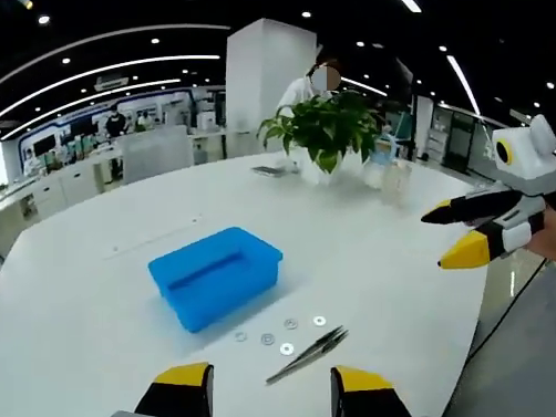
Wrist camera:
Which is nearer in depth, the spot at pixel <198, 104> or the spot at pixel <291, 393>? -> The spot at pixel <291, 393>
Less than 2000 mm from the camera: is that where the spot at pixel <305, 155> is? (yes/no) -> Yes
What is the true 3D distance from the spot at pixel <194, 346> to the spot at pixel <373, 354>? I need it in mm. No need to be exact. -> 225 mm
Can you see whether the spot at pixel <194, 346> or the spot at pixel <424, 247> is farther from the camera? -> The spot at pixel <424, 247>
Q: distance between the spot at pixel <424, 247> and the spot at pixel <291, 393>? I need it in mm. No need to be exact. -> 437 mm
